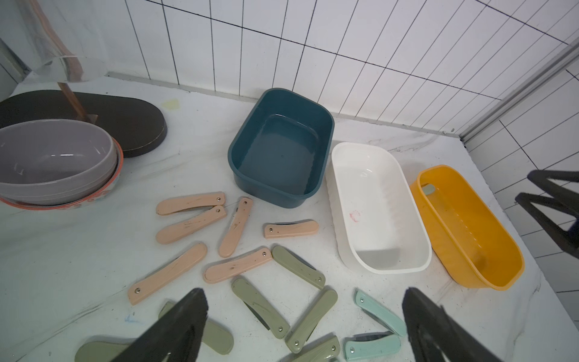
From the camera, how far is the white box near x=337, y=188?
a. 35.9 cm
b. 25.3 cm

a. 35.9 cm

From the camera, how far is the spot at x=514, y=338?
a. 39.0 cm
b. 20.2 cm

a. 39.0 cm

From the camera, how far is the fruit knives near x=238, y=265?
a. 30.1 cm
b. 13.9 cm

a. 30.1 cm

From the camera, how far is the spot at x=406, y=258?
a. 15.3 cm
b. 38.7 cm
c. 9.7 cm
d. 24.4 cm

b. 38.7 cm

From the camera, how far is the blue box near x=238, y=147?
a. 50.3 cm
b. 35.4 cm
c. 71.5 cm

b. 35.4 cm

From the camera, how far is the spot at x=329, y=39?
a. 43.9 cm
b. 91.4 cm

a. 43.9 cm

